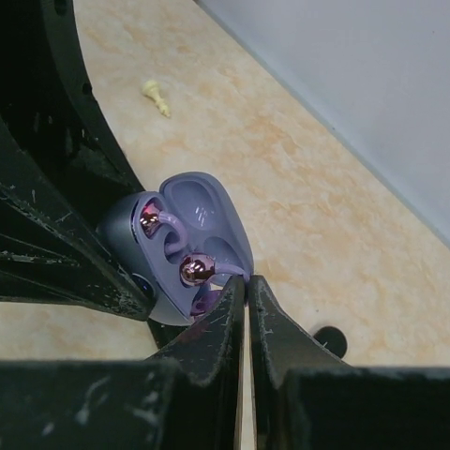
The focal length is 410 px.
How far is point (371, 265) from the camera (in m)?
0.544
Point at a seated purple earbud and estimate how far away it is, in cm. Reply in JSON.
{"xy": [199, 267], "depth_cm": 16.9}
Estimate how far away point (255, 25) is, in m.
0.630
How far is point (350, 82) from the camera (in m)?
0.596
